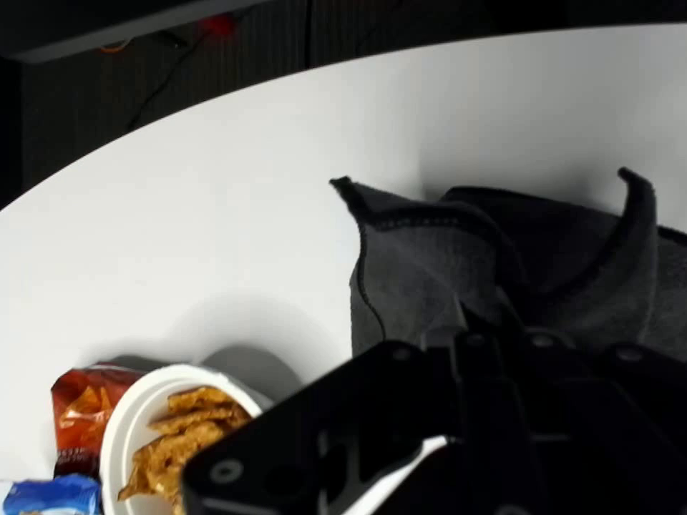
farther from camera (the point at (83,438) vs the point at (157,114)): point at (157,114)
closer to camera (the point at (214,95) vs the point at (401,41)): point at (401,41)
more remote of the point at (300,43) and the point at (4,429): point at (300,43)
the point at (157,238) depth value (cm): 43
measured distance the point at (4,429) to the point at (214,95) (cm): 107
